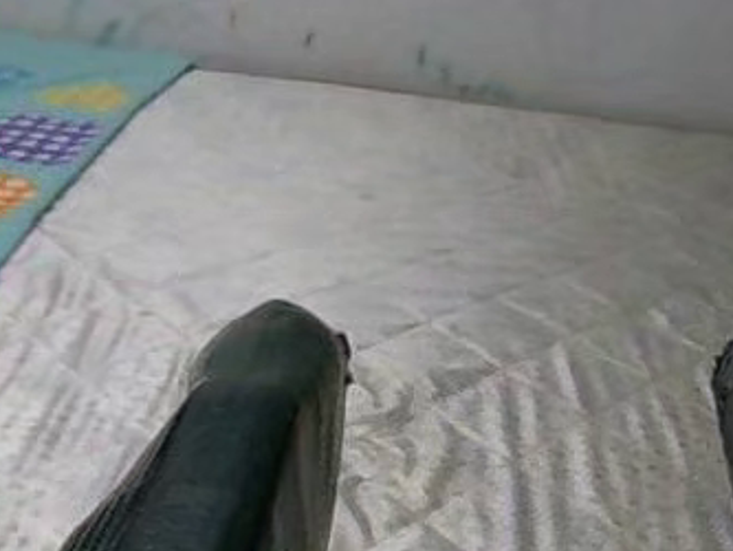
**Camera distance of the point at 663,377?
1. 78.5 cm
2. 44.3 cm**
1

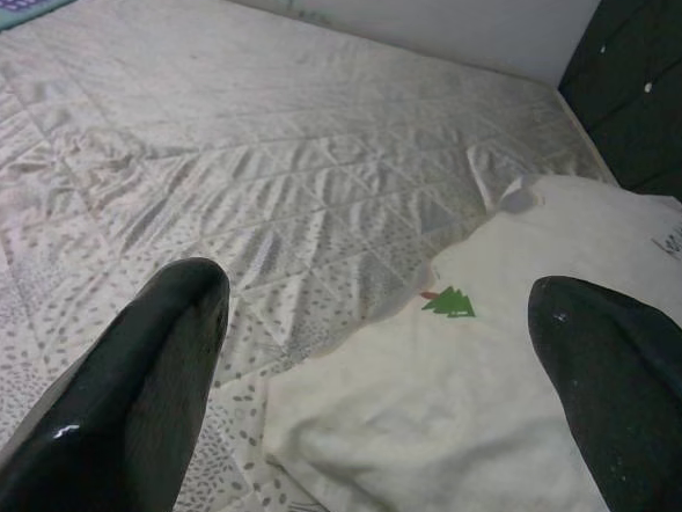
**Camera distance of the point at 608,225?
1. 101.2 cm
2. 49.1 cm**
2

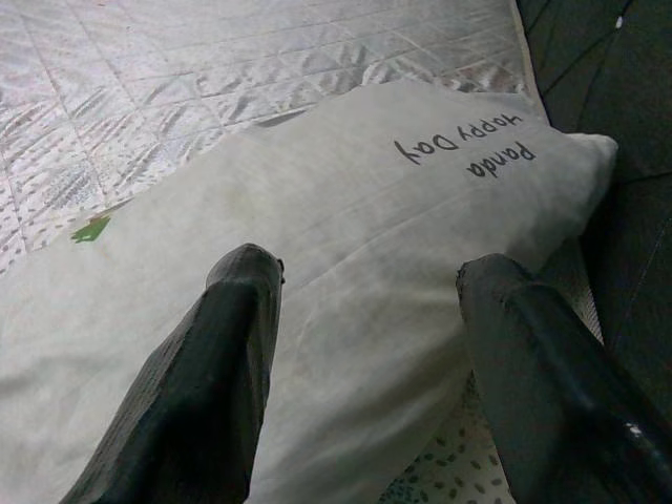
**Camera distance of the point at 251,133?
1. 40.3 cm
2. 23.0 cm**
1

